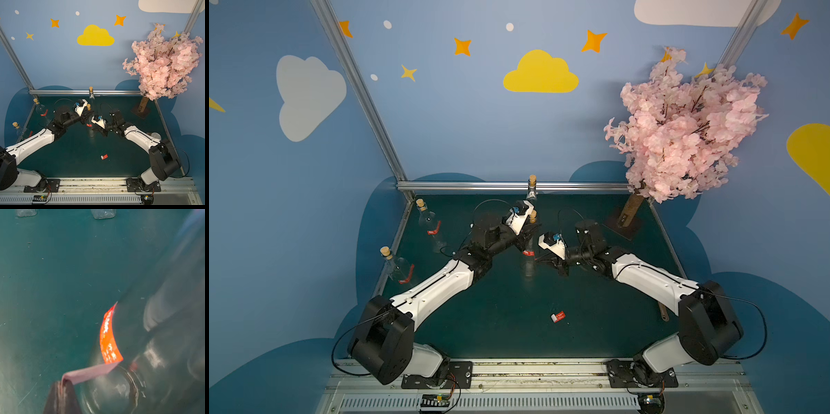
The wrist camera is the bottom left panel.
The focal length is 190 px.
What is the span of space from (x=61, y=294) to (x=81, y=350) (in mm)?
103

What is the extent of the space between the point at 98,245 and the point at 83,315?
17.1 centimetres

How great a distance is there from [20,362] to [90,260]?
22.8 cm

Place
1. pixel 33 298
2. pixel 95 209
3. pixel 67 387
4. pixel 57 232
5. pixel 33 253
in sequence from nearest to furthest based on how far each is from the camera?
pixel 67 387
pixel 33 298
pixel 33 253
pixel 57 232
pixel 95 209

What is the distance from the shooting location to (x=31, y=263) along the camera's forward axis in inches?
14.21

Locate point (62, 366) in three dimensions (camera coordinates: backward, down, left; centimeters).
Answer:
(-27.6, 7.4, 6.0)

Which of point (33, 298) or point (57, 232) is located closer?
point (33, 298)

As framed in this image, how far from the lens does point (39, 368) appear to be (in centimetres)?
26.9

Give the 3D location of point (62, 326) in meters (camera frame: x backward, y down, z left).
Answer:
(-0.306, 0.023, 0.066)

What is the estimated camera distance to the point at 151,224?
469 mm

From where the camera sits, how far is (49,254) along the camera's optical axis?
0.381 meters

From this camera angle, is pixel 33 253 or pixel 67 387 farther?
pixel 33 253

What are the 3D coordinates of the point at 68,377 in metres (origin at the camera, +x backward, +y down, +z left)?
(-0.127, 0.040, 0.023)

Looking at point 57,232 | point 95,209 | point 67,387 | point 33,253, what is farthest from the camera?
point 95,209

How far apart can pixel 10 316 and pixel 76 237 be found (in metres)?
0.227

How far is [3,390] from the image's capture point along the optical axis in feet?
0.806

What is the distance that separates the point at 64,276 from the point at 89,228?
150 mm

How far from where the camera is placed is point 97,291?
0.351 metres

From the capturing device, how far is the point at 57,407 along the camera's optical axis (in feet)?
0.255

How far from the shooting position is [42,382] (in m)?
0.262

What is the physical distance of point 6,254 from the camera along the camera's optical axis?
1.194ft

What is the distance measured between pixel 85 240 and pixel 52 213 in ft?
0.429
